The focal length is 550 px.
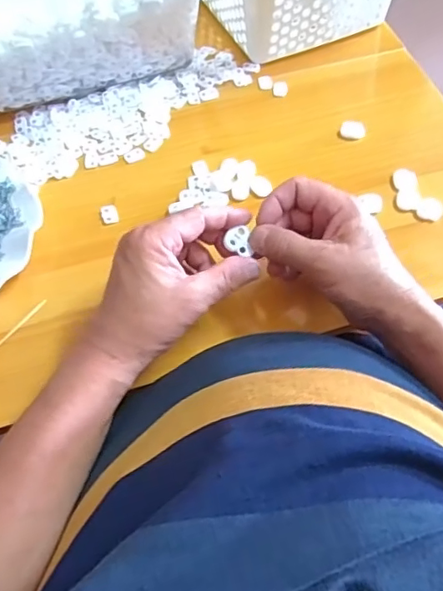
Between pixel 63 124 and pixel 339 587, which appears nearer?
pixel 339 587

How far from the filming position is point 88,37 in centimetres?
50.1

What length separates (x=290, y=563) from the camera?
0.226m

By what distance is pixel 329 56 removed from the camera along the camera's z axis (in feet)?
1.980

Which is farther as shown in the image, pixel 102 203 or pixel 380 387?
pixel 102 203

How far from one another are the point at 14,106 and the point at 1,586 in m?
0.429

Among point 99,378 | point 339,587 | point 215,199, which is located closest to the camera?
point 339,587

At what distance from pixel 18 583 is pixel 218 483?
0.149 meters

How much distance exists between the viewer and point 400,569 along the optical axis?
0.662 ft

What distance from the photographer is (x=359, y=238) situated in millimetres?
379

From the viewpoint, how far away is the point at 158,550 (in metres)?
0.233

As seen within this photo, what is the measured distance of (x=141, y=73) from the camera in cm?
55.8

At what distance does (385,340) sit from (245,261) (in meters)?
0.112

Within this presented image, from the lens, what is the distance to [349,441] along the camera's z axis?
0.266m

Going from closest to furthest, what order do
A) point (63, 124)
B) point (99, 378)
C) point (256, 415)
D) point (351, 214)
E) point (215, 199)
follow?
point (256, 415) < point (99, 378) < point (351, 214) < point (215, 199) < point (63, 124)

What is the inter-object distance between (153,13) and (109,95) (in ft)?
0.318

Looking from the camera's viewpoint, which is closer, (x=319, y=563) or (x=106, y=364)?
(x=319, y=563)

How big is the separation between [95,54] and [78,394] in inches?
13.57

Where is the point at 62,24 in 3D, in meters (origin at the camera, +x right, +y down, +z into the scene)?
(-0.144, -0.245, 0.481)

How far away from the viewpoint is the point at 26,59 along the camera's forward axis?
501 millimetres

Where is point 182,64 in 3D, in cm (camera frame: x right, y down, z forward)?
(-4.2, -24.4, 56.5)

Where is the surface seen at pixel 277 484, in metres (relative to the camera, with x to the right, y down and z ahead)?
(0.025, 0.083, 0.252)

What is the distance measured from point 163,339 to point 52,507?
11.8 cm
